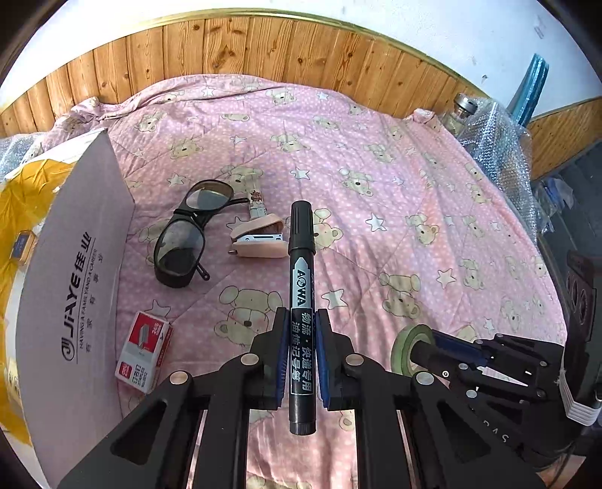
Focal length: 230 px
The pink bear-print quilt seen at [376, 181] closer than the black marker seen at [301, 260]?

No.

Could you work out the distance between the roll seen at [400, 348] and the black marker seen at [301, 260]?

0.092 meters.

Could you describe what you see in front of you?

My black gripper is holding a dark marker upright over a pink quilt printed with bears and stars. Sunglasses, a pink stapler and a small red and white box lie on the quilt, with a larger box lined with yellow on the left. Behind the quilt are a curved wooden panel and some bubble wrap.

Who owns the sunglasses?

I can't tell from the photo.

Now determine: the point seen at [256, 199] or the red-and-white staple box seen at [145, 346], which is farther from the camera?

The point seen at [256, 199].

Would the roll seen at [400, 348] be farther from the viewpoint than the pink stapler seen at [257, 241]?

No.

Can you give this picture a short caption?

Gripper holding a marker above a pink quilt

